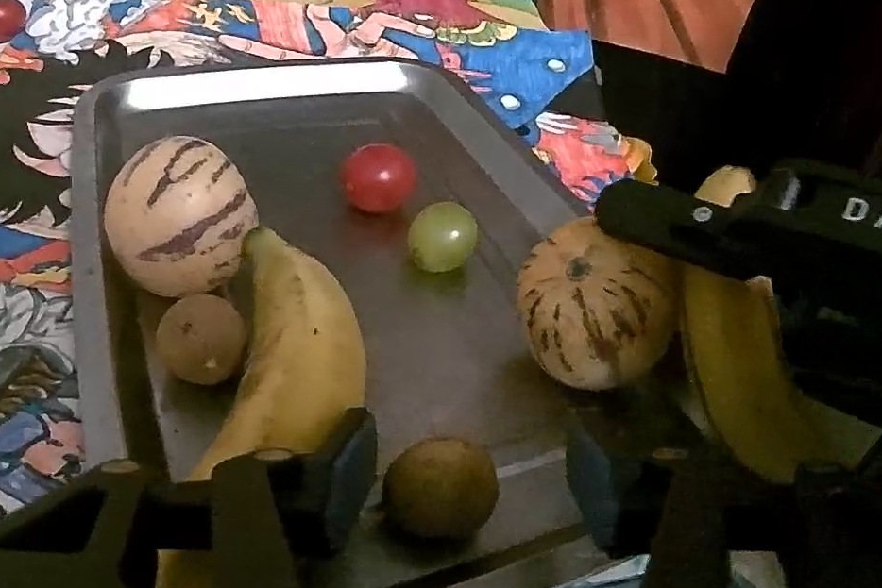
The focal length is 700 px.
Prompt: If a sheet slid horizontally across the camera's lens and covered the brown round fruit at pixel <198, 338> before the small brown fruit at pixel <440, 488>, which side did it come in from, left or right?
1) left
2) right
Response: 1

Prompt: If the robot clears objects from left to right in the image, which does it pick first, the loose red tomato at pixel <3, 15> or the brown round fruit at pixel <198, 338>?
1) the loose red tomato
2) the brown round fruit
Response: 1

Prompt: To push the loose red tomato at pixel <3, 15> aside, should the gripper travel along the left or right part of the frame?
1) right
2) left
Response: 2

